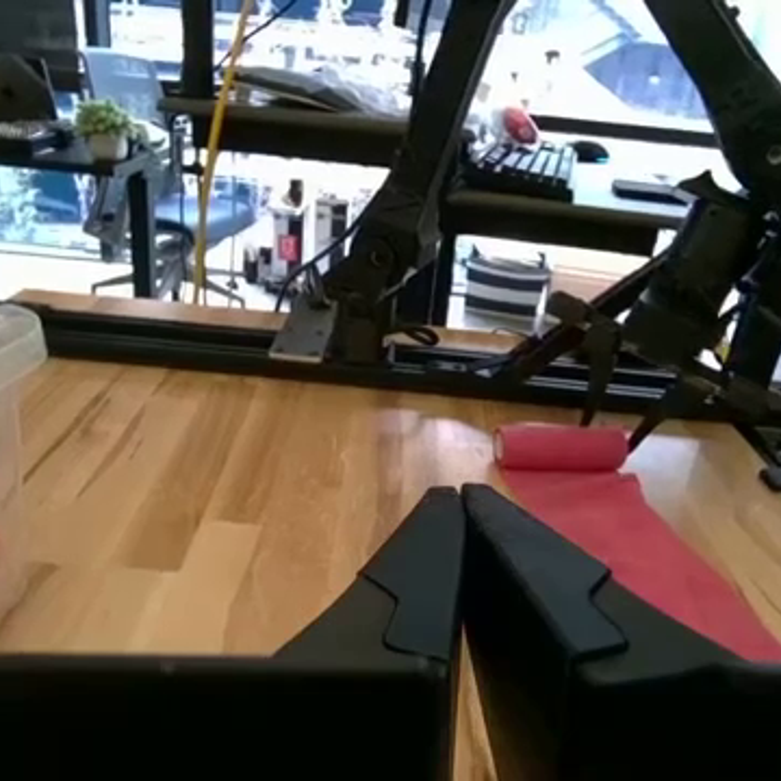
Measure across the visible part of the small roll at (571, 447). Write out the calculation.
True size ≈ 10.8 cm
Edges: (495, 445), (627, 450)
Size in pixels = √((627 − 495)² + (450 − 445)²) = 132 px
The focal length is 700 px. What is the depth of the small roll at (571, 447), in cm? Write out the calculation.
Depth = focal length × true size ÷ size in pixels = 700 × 10.8 ÷ 132 = 57.3 cm
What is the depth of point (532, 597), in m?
0.068
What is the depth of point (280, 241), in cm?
343.1
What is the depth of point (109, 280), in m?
3.116
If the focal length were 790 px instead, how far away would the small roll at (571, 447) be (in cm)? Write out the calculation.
Depth = focal length × true size ÷ size in pixels = 790 × 10.8 ÷ 132 = 64.6 cm
